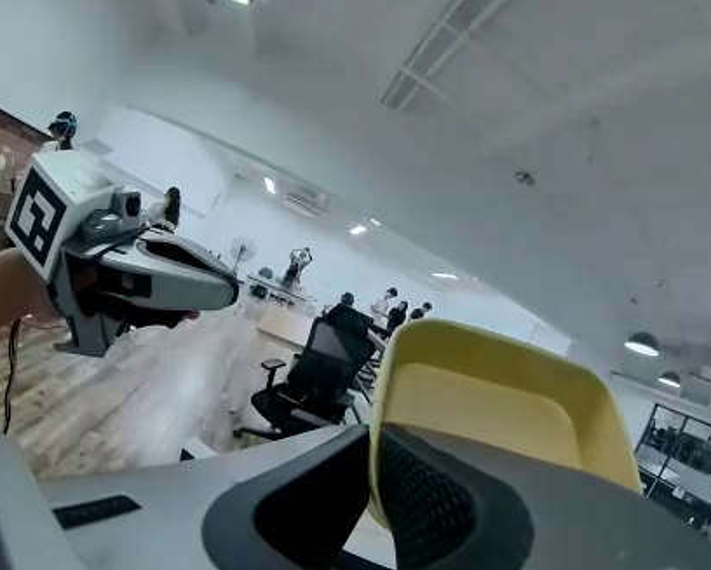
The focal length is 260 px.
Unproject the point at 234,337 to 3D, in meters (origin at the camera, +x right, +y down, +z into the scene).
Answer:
(-1.872, 0.788, 3.855)

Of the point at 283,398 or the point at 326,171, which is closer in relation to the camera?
the point at 283,398

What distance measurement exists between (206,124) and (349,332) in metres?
2.74

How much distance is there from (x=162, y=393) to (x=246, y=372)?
3.782ft

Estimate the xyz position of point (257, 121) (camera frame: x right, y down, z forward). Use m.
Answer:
(-1.111, -1.825, 2.635)

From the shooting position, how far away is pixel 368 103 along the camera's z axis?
2.77m

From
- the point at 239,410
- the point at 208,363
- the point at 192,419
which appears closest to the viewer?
the point at 192,419

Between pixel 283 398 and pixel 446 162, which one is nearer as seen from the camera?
pixel 283 398

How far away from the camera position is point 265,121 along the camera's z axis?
2.65 metres

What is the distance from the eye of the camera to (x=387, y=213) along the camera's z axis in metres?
3.08

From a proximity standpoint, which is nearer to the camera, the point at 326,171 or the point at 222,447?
the point at 222,447

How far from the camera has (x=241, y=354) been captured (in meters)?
3.37

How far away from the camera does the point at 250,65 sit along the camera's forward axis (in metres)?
2.49

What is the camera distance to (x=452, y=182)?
3.07 m

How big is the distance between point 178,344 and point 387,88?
3753mm

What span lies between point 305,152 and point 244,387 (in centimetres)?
261.6

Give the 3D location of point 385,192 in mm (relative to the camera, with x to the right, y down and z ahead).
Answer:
(350, -1093, 3019)

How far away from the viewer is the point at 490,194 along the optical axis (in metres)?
3.12

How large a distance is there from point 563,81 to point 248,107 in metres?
3.11

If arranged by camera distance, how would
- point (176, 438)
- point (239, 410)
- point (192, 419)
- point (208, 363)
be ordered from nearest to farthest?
point (176, 438) < point (192, 419) < point (239, 410) < point (208, 363)

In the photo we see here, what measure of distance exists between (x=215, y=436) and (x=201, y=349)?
1550 millimetres

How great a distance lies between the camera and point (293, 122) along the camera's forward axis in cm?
270.5

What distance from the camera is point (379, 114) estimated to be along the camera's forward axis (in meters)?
2.81
